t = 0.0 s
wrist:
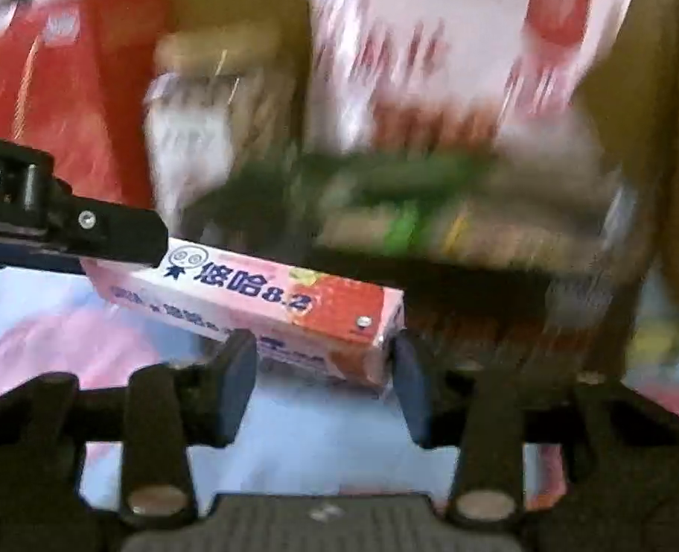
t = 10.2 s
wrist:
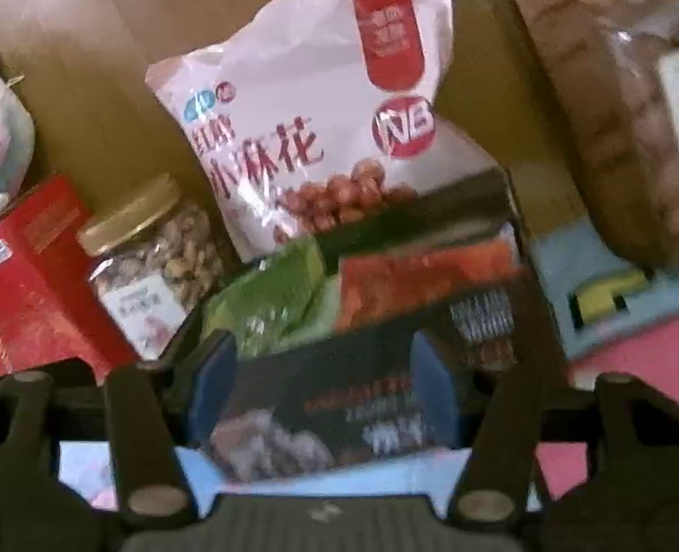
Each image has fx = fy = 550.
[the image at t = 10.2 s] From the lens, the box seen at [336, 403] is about 9.9 inches away.
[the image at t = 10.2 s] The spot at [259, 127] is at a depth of 14.2 inches.
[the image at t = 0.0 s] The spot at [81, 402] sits 3.2 inches from the camera.
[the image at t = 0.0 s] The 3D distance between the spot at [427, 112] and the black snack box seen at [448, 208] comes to 2.7 inches.
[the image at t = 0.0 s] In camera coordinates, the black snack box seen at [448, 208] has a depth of 11.6 inches.
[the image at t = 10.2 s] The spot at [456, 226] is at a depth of 11.6 inches.
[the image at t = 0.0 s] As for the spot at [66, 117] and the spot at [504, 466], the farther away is the spot at [66, 117].
